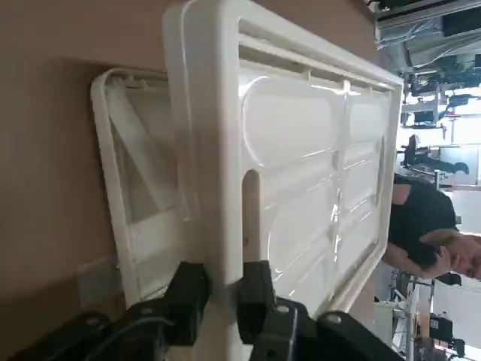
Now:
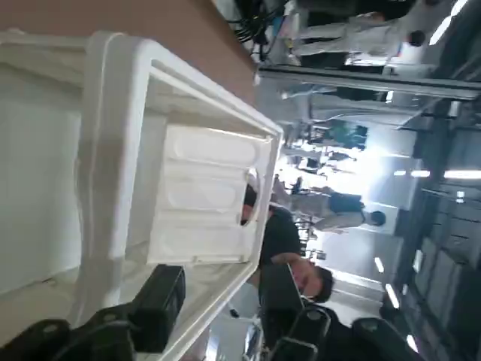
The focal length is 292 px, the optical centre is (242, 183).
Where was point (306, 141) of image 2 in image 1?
[409, 93]
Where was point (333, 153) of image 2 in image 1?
[449, 98]
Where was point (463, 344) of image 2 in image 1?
out of view
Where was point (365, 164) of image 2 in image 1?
out of view
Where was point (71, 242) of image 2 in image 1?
hidden
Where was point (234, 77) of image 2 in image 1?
[357, 39]
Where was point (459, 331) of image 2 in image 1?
out of view
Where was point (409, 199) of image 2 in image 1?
out of view
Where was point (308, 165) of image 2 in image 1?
[416, 120]
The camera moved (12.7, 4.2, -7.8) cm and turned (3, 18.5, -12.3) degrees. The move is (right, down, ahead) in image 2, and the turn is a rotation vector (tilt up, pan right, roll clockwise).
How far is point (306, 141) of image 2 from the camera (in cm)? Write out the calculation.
In image 1: (409, 93)
Lens distortion: small
Corrected for the turn = (409, 93) rotated by (-3, -18.5, 12.3) degrees = (311, 143)
Disparity in x = 311 - 306 = 5 px, too small to triangulate
Estimated depth ~ 641.9 cm
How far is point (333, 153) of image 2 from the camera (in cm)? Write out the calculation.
In image 1: (449, 98)
Lens distortion: small
Corrected for the turn = (449, 98) rotated by (-3, -18.5, 12.3) degrees = (339, 155)
Disparity in x = 339 - 333 = 6 px, too small to triangulate
Estimated depth ~ 629.5 cm
